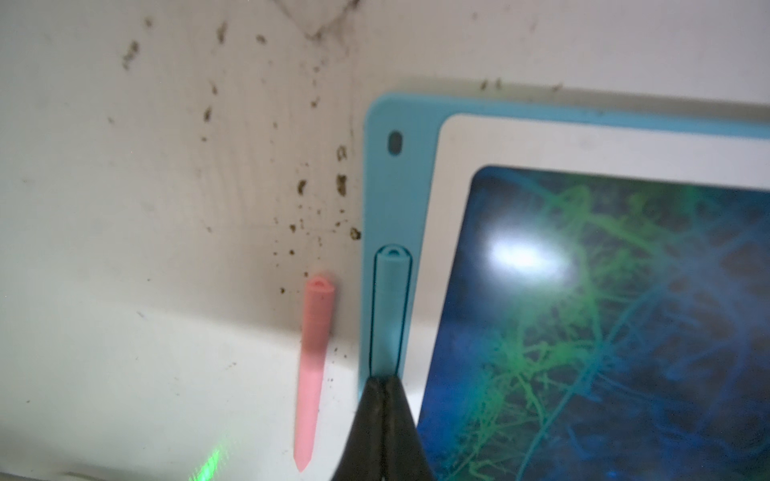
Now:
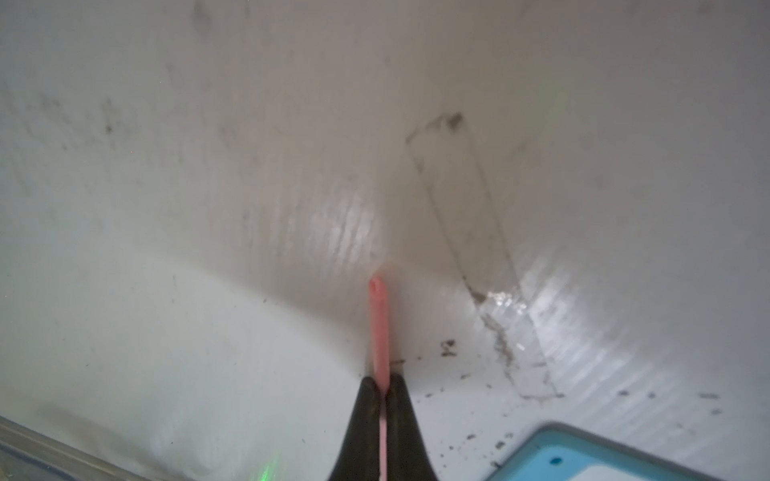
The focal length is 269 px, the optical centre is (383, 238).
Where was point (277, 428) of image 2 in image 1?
[102, 305]
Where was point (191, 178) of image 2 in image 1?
out of view
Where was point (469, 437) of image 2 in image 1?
[300, 187]
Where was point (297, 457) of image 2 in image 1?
[155, 352]
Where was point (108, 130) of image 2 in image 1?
out of view
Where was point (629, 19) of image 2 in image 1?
out of view
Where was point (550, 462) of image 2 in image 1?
[394, 158]
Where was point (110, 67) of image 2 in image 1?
out of view
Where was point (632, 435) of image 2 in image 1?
[485, 50]
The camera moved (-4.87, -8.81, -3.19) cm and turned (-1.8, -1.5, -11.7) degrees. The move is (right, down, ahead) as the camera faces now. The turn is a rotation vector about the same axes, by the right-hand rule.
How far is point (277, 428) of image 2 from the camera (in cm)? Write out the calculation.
Same point in image 1: (102, 305)
Lens distortion: small, but non-square pixels can throw off triangulation
Depth by eye ≈ 13.2 cm
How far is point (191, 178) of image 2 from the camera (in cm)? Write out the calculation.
Same point in image 1: out of view, so can't triangulate
Depth by eye ≈ 7.3 cm
